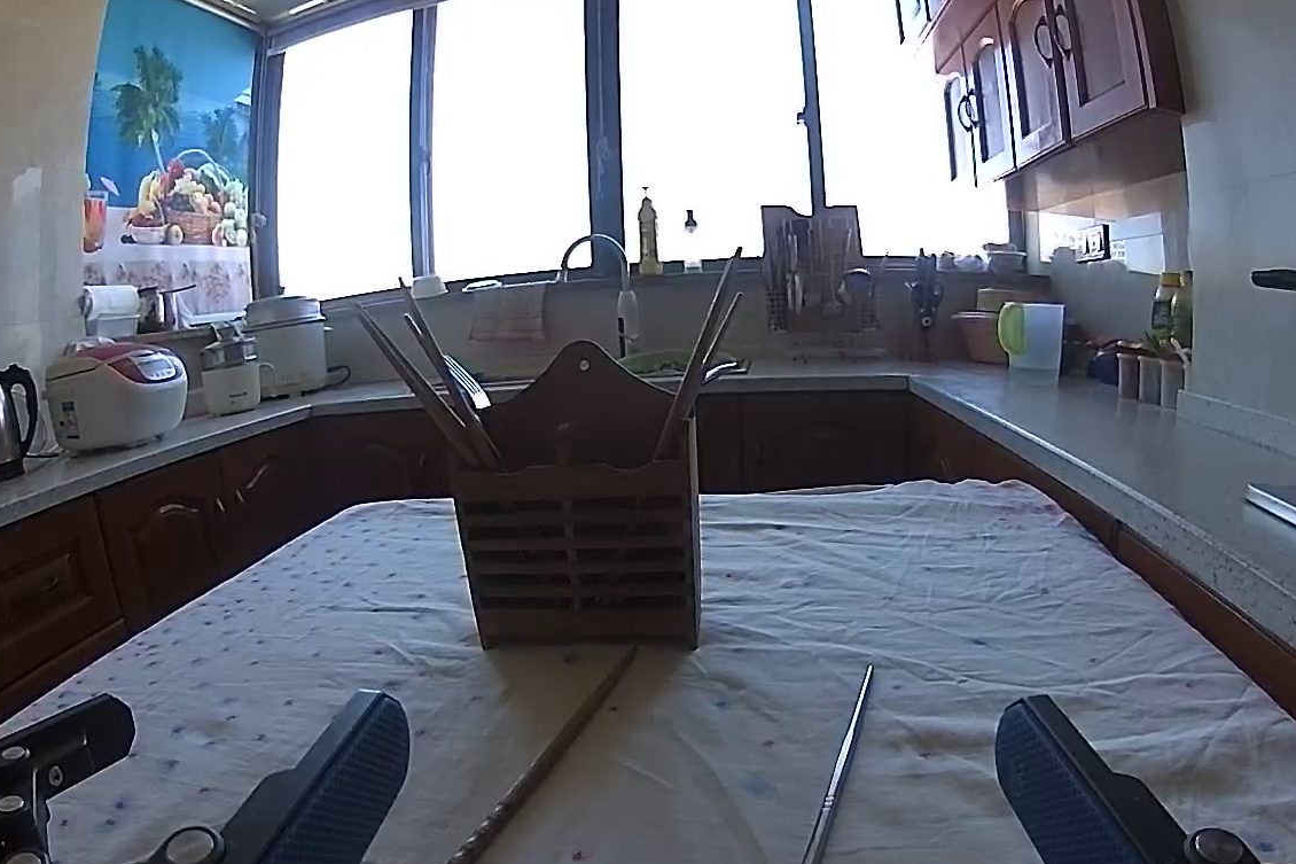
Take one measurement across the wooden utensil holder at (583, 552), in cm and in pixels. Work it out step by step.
Actual span ≈ 14.7 cm
Edge pixels: (467, 572), (699, 531)
Apparent span = √((699 - 467)² + (572 - 531)²) = 236 px
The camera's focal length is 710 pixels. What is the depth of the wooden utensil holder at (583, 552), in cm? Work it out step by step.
Depth = focal length · actual span / apparent span = 710 · 14.7 / 236 = 44.2 cm
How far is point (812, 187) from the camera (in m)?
2.04
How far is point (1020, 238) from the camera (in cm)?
197.4
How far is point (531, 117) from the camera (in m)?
2.07
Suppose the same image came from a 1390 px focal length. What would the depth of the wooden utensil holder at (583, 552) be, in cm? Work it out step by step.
Depth = focal length · actual span / apparent span = 1390 · 14.7 / 236 = 86.6 cm
